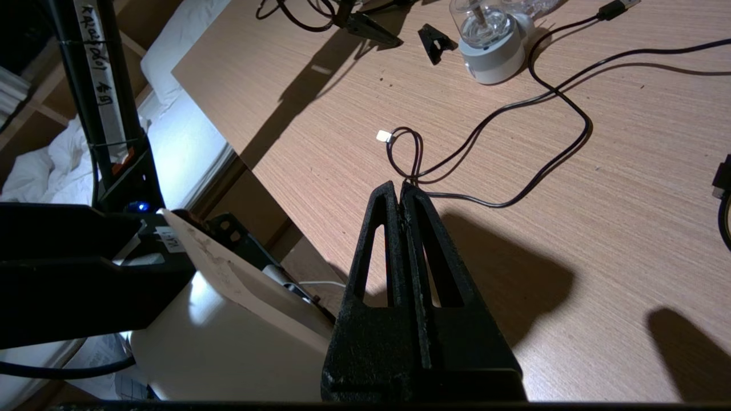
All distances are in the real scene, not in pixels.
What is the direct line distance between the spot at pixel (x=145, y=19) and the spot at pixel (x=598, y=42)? 2529mm
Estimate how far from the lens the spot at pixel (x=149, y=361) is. 225mm
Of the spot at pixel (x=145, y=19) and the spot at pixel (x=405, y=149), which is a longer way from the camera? the spot at pixel (x=145, y=19)
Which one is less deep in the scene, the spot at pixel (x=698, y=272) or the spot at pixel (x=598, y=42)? the spot at pixel (x=698, y=272)
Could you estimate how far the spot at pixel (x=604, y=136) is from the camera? 297mm
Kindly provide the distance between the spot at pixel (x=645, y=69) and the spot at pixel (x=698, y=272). 174mm
